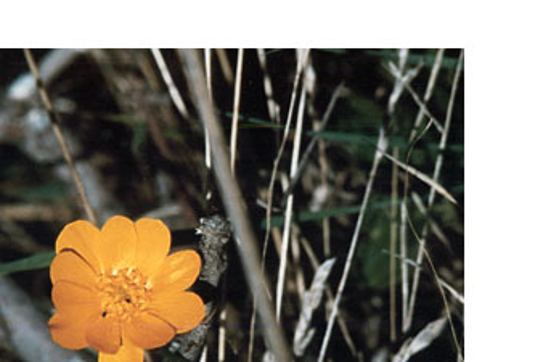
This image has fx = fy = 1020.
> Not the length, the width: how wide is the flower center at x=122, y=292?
1 centimetre
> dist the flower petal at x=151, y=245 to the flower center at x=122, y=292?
1 centimetre
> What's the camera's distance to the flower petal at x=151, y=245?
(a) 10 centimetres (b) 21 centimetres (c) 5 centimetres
b
